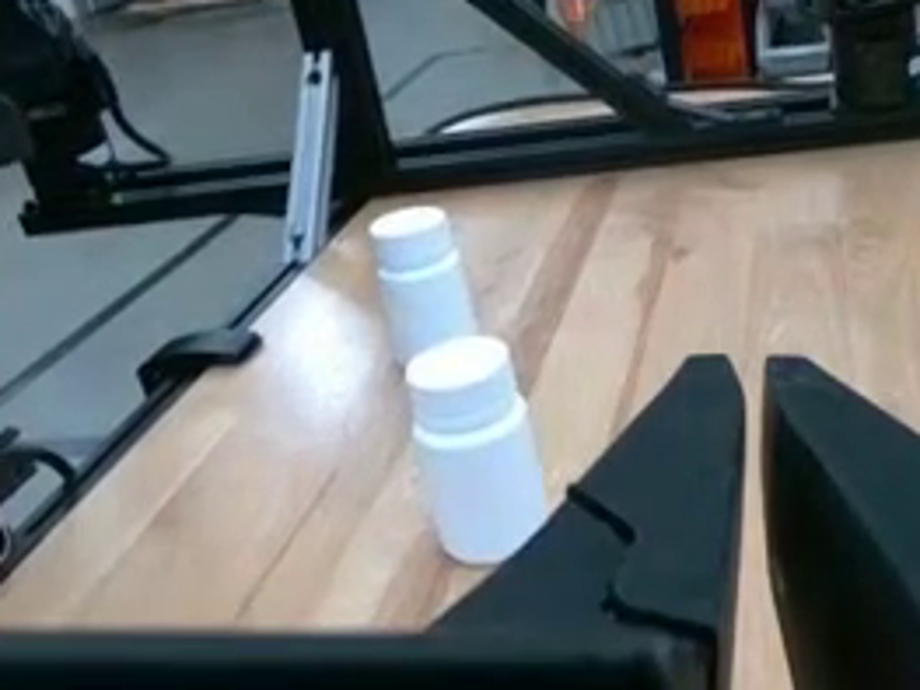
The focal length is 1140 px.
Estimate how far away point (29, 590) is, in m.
0.42
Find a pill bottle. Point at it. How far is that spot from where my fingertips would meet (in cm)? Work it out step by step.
Where the fingertips would meet: at (738, 398), depth ≈ 10.9 cm
Pill bottle: at (421, 264), depth ≈ 52.7 cm
Forward = object depth - fingertip depth = 52.7 - 10.9 = 41.8 cm
Right of the fingertips ≈ -10.7 cm
Down from the fingertips ≈ 0.9 cm
Distance = sqrt(forward^2 + right^2 + down^2) = sqrt(41.8^2 + (-10.7)^2 + 0.9^2) = 43.2 cm
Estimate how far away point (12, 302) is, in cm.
295.8
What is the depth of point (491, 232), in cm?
71.3
